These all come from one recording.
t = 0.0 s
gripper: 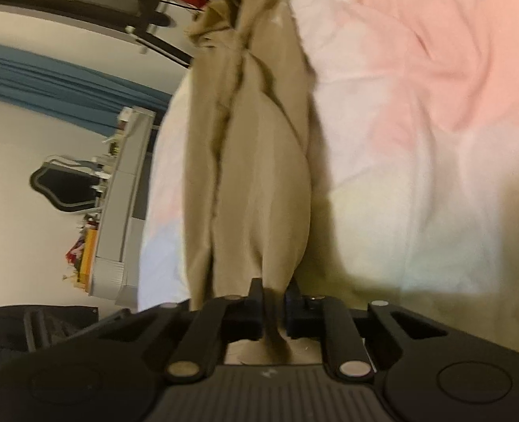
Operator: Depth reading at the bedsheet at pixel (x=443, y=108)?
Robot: 124mm
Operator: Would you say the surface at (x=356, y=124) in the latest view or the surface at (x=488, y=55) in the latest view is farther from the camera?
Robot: the surface at (x=356, y=124) in the latest view
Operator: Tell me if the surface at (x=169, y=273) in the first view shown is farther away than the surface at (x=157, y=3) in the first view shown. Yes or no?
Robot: no
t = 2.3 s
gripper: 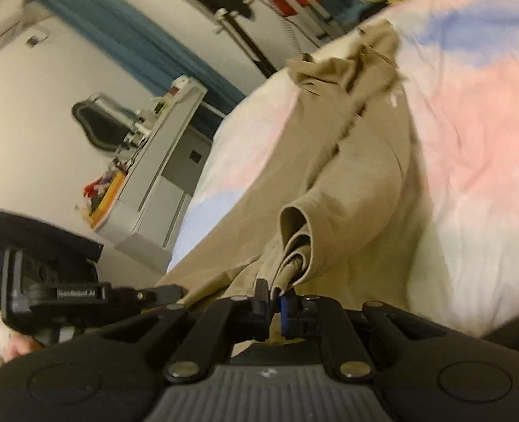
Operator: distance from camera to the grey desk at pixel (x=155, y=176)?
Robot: 1550mm
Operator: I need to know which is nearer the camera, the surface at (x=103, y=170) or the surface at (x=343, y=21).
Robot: the surface at (x=343, y=21)
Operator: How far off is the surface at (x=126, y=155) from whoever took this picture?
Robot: 1794mm
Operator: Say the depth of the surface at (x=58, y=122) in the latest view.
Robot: 1525mm
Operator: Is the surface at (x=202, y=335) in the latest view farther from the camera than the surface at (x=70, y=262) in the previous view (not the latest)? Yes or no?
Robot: no
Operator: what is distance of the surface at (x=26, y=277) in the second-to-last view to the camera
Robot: 1251mm
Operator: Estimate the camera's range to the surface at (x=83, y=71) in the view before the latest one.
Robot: 1576mm
